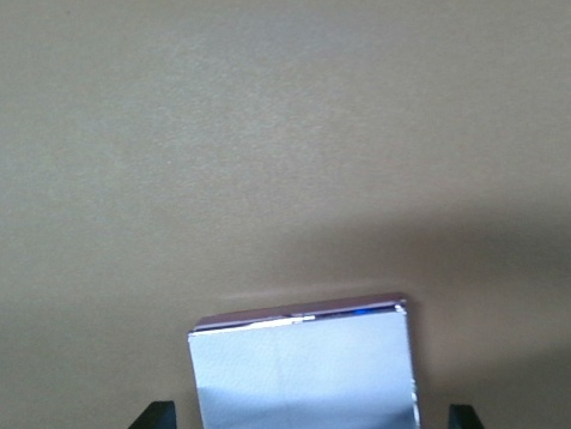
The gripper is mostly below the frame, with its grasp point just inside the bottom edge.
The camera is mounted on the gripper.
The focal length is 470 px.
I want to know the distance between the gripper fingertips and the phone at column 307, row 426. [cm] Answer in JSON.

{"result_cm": 0.9}

